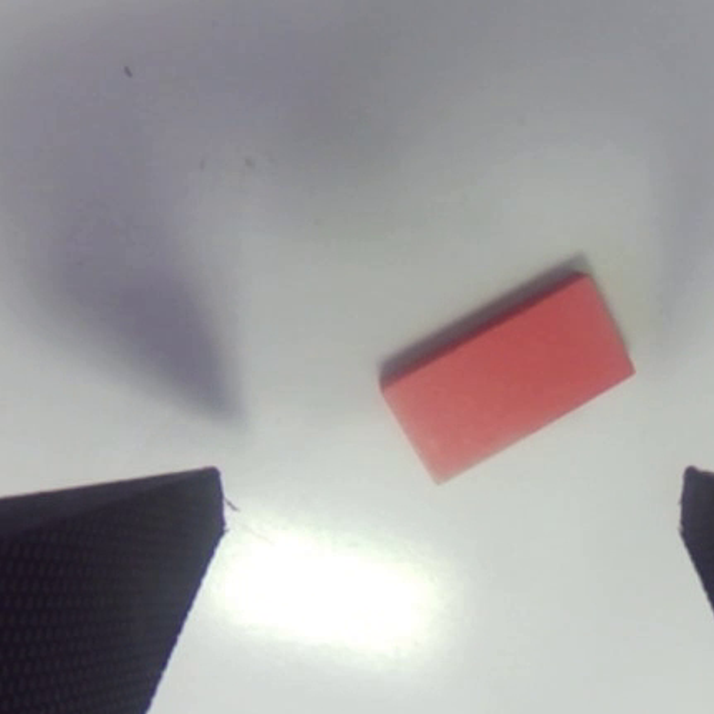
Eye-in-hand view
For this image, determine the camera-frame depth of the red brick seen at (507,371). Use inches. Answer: 5.2 in
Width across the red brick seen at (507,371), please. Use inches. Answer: 0.9 in
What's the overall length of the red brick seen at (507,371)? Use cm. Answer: 4.2 cm
